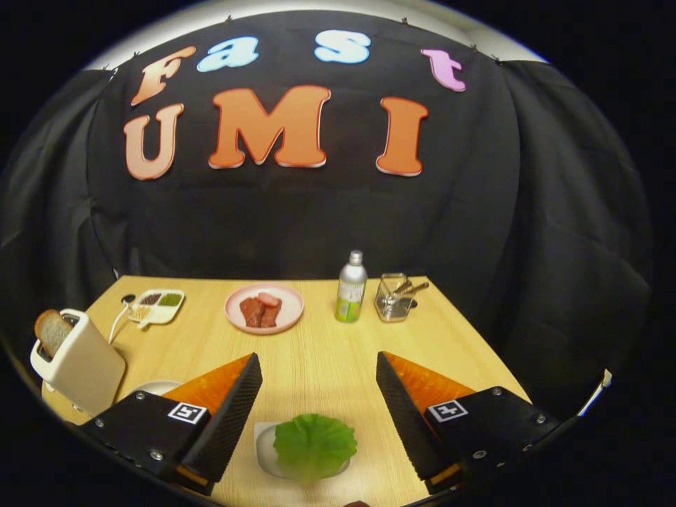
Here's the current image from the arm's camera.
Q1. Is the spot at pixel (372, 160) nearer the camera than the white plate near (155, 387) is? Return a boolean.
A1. false

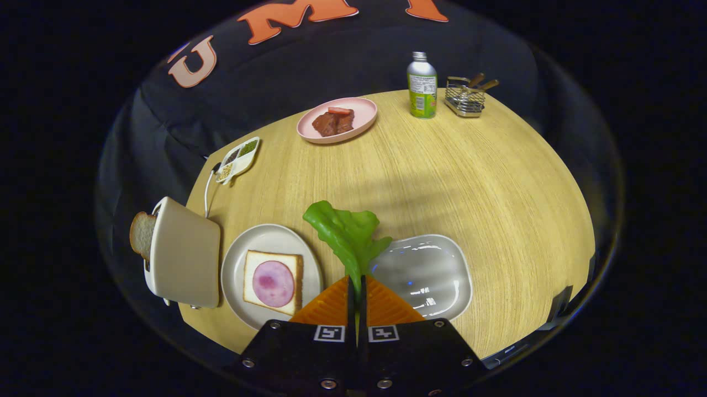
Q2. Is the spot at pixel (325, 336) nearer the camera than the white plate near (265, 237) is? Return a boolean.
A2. true

